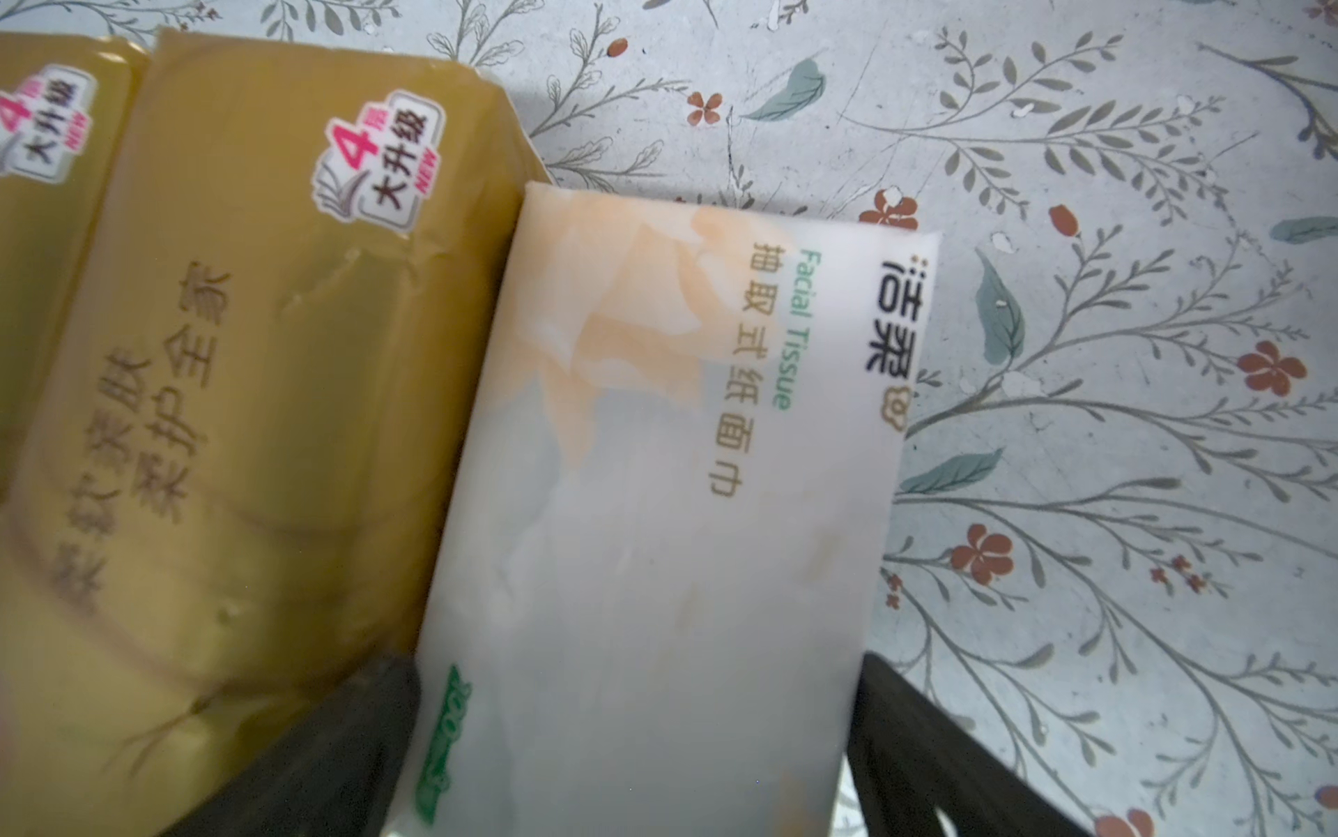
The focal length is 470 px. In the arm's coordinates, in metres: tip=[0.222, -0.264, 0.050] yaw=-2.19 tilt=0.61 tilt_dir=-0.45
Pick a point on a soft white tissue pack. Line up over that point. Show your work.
Soft white tissue pack: at (652, 448)
Spot straight below the gripper: (655, 617)
Error right in the picture ≈ 0.004 m
Error up in the picture ≈ 0.042 m
Picture right, in the arm's axes = (cos(yaw), sin(yaw)) = (cos(-2.19), sin(-2.19)) = (-0.580, -0.814)
Picture up, in the arm's axes = (-sin(yaw), cos(yaw)) = (0.814, -0.580)
Move = error right · picture right + error up · picture up = 0.004 · (-0.580, -0.814) + 0.042 · (0.814, -0.580) = (0.032, -0.028) m
New position = tip + move = (0.222, -0.264) + (0.032, -0.028) = (0.254, -0.292) m
Distance to move = √(0.032² + (-0.028)²) = 0.043 m
Lined up already (within 0.02 m)? 0.043 ≥ 0.02, so no
